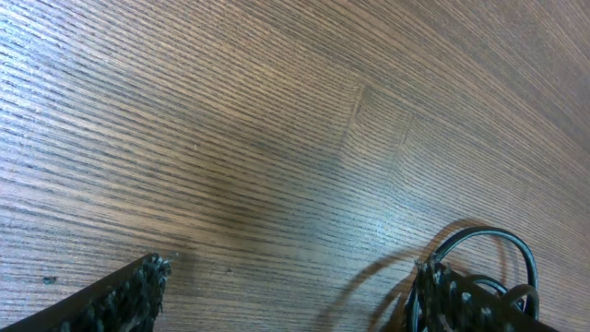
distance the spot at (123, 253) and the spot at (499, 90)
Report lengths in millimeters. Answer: 235 millimeters
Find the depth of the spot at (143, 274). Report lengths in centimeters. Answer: 8.4 centimeters
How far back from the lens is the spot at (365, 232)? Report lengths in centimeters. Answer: 16.1 centimeters
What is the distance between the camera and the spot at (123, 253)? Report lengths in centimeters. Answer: 11.2 centimeters
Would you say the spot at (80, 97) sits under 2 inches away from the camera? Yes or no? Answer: no
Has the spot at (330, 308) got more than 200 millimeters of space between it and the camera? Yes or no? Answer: no
